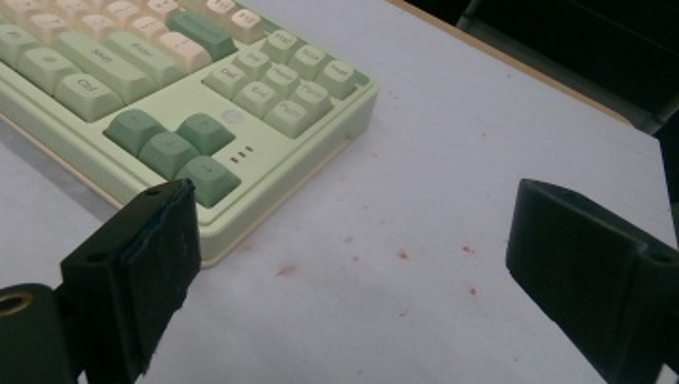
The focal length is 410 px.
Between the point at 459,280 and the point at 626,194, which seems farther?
the point at 626,194

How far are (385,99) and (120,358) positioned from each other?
10.43 inches

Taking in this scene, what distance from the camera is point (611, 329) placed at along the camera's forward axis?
0.240ft

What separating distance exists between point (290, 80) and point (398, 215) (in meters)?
0.09

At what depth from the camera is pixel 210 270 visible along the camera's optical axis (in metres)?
0.16

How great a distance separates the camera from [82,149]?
0.16 metres

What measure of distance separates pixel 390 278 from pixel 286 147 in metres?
0.08

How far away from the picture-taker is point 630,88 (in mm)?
1479

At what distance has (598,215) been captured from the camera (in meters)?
0.08

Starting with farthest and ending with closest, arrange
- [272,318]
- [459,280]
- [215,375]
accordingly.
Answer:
[459,280]
[272,318]
[215,375]

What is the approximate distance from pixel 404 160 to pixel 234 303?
0.14 m

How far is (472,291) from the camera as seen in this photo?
0.657 feet

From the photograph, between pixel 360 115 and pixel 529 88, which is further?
pixel 529 88

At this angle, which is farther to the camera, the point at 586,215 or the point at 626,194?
the point at 626,194

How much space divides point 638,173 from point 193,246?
390 millimetres

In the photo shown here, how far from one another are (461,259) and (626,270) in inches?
5.69

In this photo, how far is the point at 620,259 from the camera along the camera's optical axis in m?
0.07

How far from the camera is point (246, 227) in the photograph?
0.17m

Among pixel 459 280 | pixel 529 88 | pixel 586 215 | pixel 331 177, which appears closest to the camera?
pixel 586 215

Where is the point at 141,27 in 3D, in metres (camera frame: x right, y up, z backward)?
(-0.103, 0.086, -0.209)

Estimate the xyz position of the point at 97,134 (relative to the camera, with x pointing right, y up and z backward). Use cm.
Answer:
(-9.7, 2.3, -16.1)

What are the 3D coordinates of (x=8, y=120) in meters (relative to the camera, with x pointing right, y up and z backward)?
(-0.145, 0.031, -0.173)

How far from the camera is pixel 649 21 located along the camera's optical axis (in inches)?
53.37
